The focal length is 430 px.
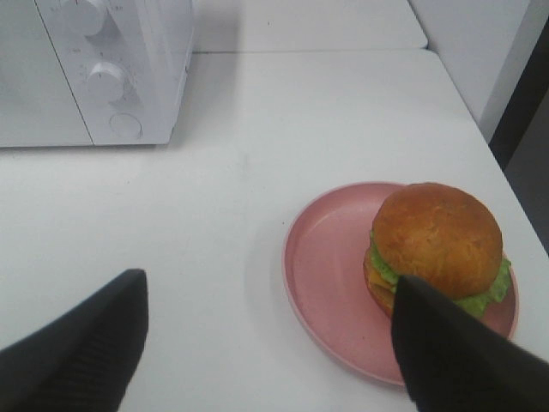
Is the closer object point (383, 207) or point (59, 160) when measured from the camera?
point (383, 207)

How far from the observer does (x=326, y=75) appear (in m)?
0.65

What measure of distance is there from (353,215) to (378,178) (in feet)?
0.21

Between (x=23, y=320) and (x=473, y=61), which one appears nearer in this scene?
(x=23, y=320)

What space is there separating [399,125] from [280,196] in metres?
0.20

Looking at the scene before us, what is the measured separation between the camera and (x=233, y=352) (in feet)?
1.18

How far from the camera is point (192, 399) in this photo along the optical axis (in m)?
0.34

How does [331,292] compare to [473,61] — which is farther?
[473,61]

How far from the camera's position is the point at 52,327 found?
8.1 centimetres

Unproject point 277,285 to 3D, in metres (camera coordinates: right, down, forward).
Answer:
(0.003, 0.089, 0.404)

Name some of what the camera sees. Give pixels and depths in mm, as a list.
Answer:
- round pink plate (330, 275): 410 mm
- burger (438, 242): 310 mm

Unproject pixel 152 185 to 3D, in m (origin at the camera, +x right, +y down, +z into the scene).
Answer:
(-0.141, -0.005, 0.494)

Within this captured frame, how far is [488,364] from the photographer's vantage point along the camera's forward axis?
0.08 meters

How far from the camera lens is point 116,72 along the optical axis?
0.44 m

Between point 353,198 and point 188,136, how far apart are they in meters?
0.23

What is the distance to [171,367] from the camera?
354mm

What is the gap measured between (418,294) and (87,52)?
427 mm

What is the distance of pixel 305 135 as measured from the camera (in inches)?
21.84
